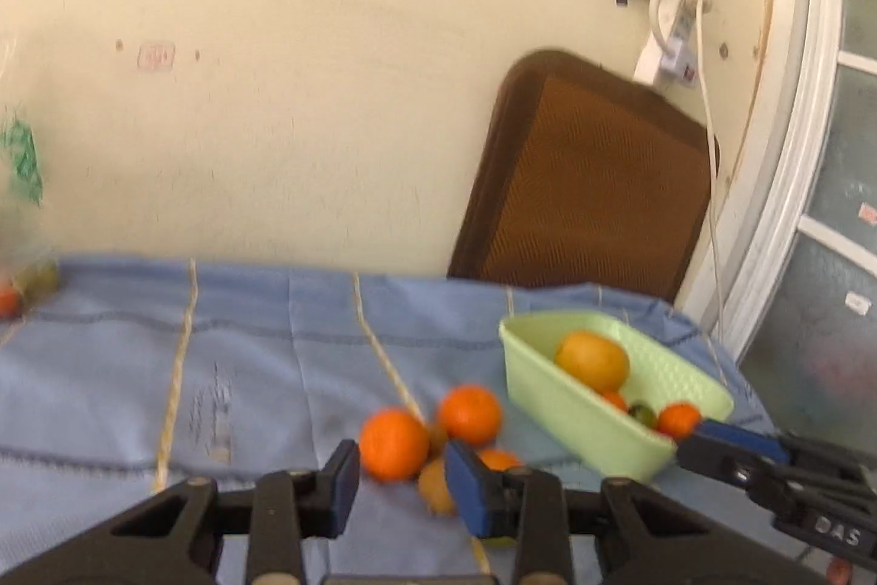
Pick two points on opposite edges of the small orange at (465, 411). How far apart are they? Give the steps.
Physical span ~ 4.0 cm
Edges: (441, 403), (501, 424)
Span in pixels = sqrt((501 - 441)**2 + (424 - 403)**2) = 64 px
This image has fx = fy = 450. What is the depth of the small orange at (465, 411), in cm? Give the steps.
Distance from the camera = focal length * physical span / span in pixels = 450 * 4.0 / 64 = 28.1 cm
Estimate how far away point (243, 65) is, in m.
0.32
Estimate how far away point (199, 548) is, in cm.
7.1
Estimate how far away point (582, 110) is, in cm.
39.8
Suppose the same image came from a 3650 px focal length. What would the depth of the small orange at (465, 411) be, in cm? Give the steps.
Distance from the camera = focal length * physical span / span in pixels = 3650 * 4.0 / 64 = 228.1 cm
